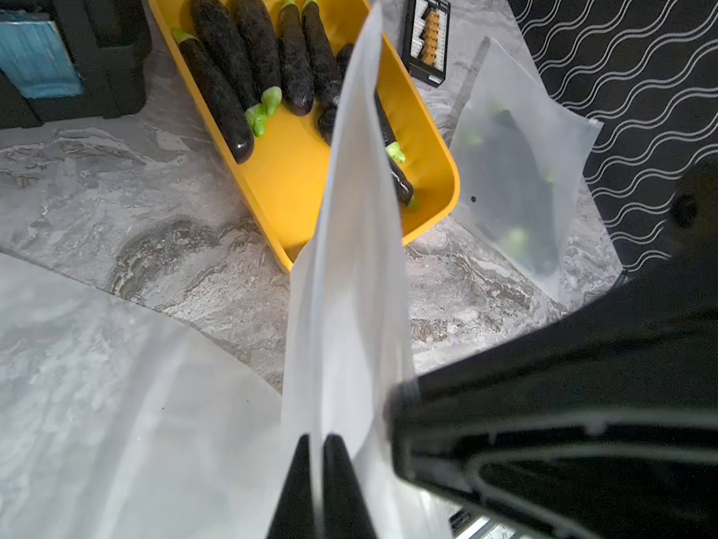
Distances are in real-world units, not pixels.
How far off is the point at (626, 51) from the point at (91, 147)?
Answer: 77.3 cm
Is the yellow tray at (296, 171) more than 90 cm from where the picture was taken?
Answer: No
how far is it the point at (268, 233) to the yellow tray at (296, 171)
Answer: 12.4 cm
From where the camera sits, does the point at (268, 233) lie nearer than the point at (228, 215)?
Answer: Yes
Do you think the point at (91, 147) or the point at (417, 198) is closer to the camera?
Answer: The point at (91, 147)
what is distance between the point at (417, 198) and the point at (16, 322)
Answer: 44.0 cm
